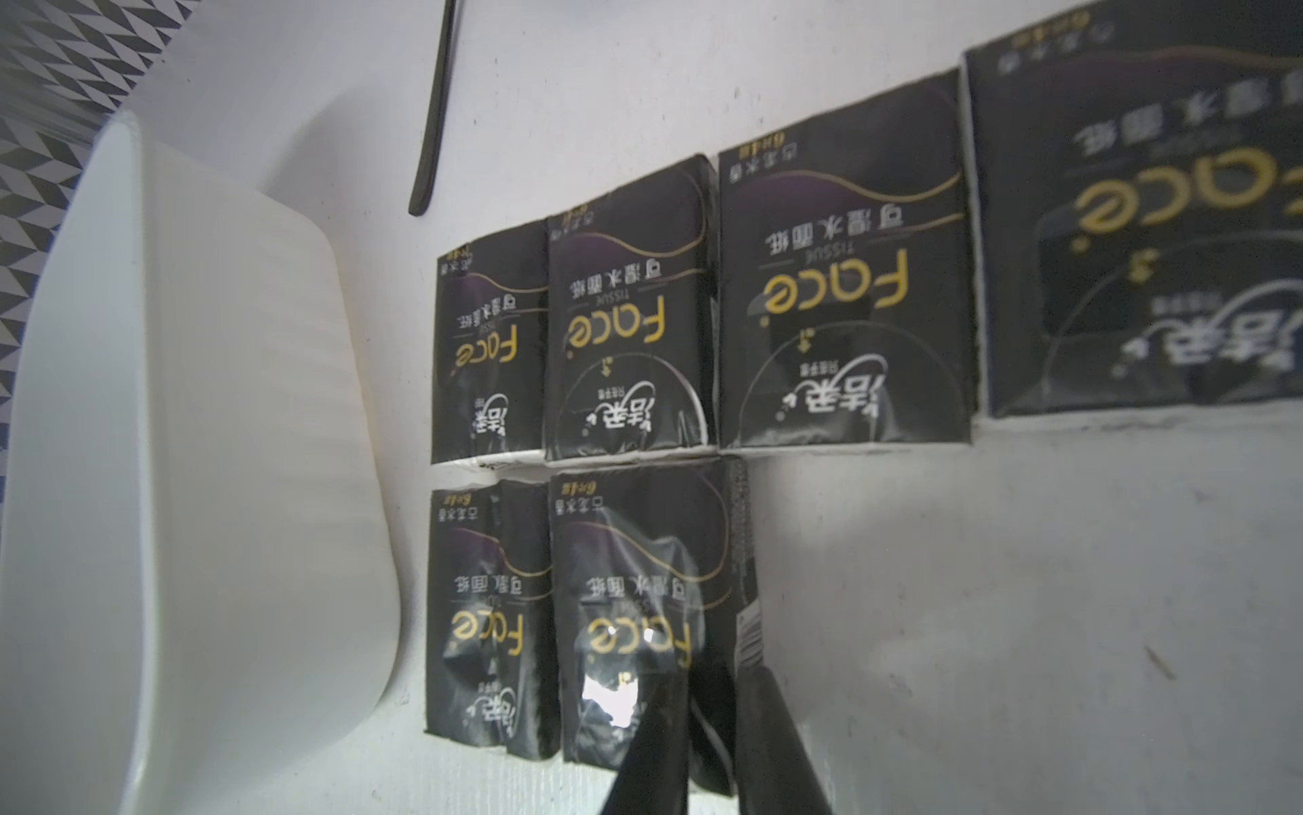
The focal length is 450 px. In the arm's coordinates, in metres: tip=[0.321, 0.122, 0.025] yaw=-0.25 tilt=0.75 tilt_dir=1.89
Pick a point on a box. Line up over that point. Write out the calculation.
Box: at (843, 196)
Going straight down, the gripper lands at: (721, 659)
Offset right in the picture ≈ 0.035 m
Offset up in the picture ≈ 0.086 m
Picture right, in the arm's axes = (cos(yaw), sin(yaw)) = (cos(-0.25), sin(-0.25)) = (0.969, -0.247)
Picture up, in the arm's axes = (-sin(yaw), cos(yaw)) = (0.247, 0.969)
Move = offset right × picture right + offset up × picture up = 0.035 × (0.969, -0.247) + 0.086 × (0.247, 0.969) = (0.055, 0.075) m
Target = tip + move = (0.321, 0.122) + (0.055, 0.075) = (0.376, 0.197) m
Length of the move = √(0.055² + 0.075²) = 0.093 m
Already lined up (within 0.02 m)? 0.093 ≥ 0.02, so no
